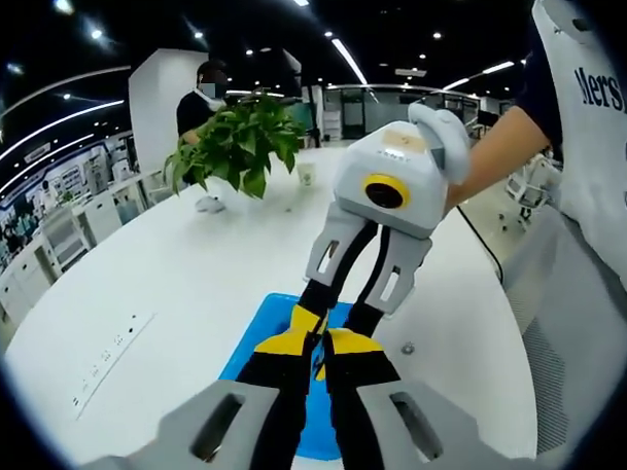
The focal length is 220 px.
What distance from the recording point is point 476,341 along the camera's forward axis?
0.650 feet

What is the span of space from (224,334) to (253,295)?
0.083 meters

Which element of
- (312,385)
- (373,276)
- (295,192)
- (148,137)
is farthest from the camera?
(148,137)

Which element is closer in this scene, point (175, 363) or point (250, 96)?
point (175, 363)

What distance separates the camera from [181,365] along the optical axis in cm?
20.6

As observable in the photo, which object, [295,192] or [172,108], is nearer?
[295,192]

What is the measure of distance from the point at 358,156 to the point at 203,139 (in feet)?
1.638

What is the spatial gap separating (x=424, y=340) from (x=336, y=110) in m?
6.405

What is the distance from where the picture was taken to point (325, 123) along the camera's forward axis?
18.704 ft

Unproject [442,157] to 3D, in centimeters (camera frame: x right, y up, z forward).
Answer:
(7.7, 4.6, 10.8)

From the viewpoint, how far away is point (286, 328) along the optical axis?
0.263 metres

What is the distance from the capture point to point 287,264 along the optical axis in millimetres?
389

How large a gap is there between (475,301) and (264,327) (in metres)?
0.307

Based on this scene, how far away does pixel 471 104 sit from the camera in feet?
12.735

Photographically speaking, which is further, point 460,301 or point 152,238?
point 152,238

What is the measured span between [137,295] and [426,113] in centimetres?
51.4

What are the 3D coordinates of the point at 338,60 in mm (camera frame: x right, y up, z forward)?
(552, 3972, 3728)

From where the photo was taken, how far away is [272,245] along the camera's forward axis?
0.453 metres

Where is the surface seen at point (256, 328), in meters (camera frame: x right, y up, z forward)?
(-0.063, -0.104, 0.219)

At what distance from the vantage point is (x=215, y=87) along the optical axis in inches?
42.51

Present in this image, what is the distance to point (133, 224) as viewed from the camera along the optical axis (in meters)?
0.655

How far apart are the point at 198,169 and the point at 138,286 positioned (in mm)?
327

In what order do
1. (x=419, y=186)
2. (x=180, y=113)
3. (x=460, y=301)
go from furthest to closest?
(x=180, y=113), (x=460, y=301), (x=419, y=186)
